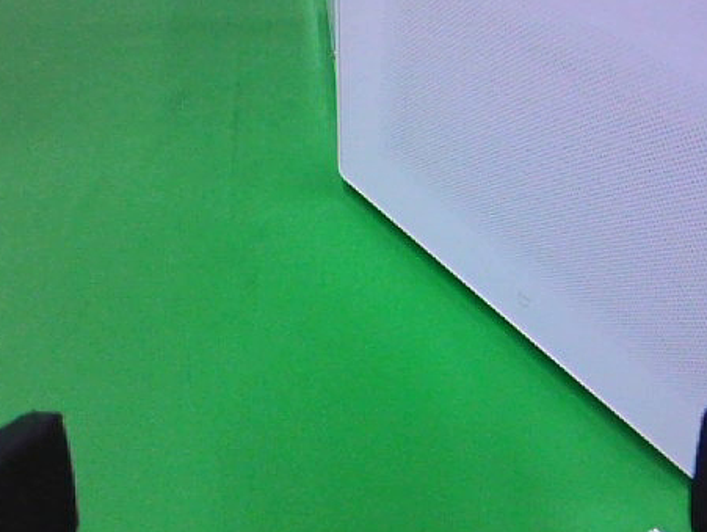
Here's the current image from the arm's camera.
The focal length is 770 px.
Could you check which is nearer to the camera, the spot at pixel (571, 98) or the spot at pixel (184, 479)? the spot at pixel (571, 98)
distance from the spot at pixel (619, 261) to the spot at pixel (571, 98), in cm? 7.8cm
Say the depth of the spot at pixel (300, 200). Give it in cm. 54.4cm
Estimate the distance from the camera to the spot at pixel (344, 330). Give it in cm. 46.6cm
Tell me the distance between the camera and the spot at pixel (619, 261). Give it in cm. 34.8cm
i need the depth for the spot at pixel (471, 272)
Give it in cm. 46.4cm
